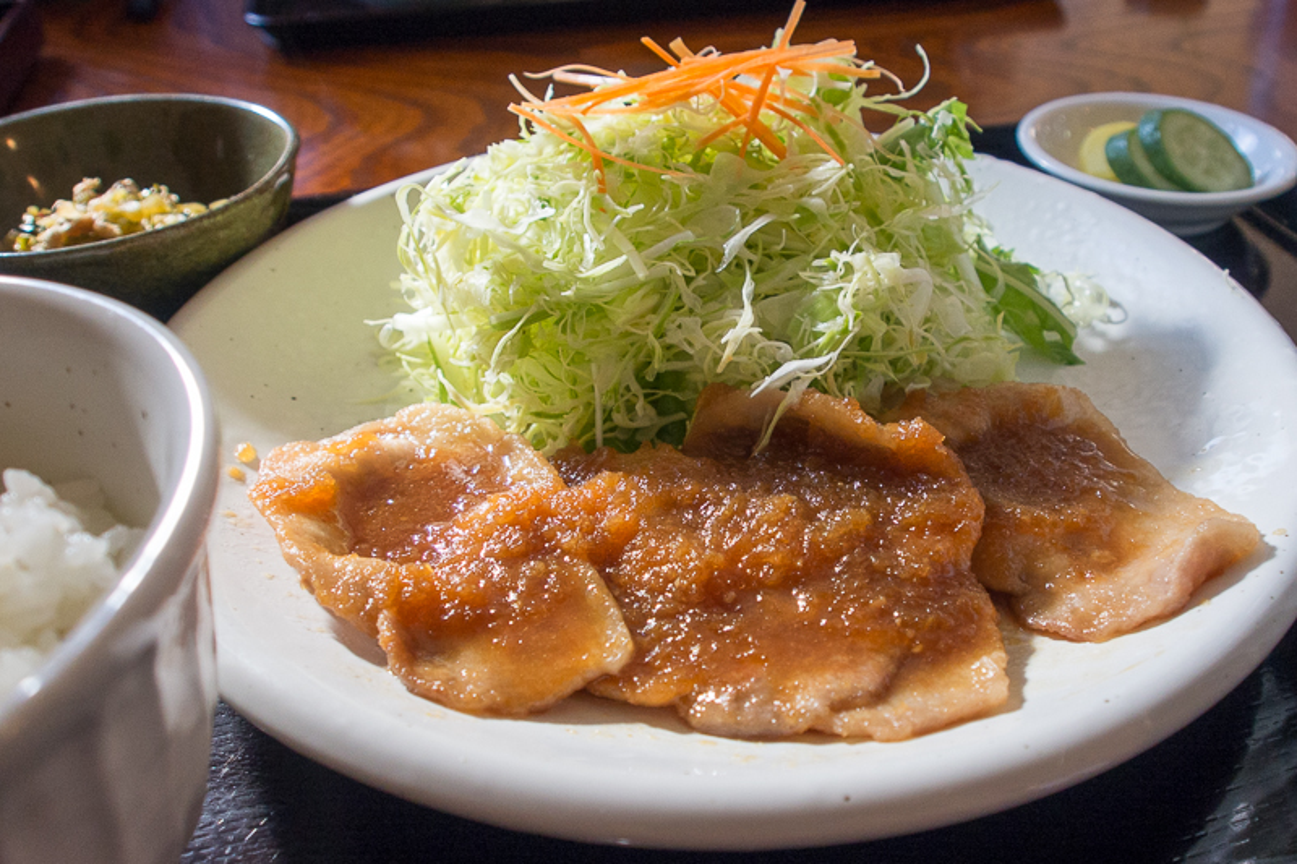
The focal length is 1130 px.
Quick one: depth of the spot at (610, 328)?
Approx. 24 centimetres

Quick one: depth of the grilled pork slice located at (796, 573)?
Approx. 20 centimetres

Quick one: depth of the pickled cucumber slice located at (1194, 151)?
Approx. 33 centimetres

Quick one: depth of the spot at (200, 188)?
Approx. 31 centimetres

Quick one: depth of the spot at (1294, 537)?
Approx. 20 centimetres

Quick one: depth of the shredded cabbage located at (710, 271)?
Approx. 24 centimetres

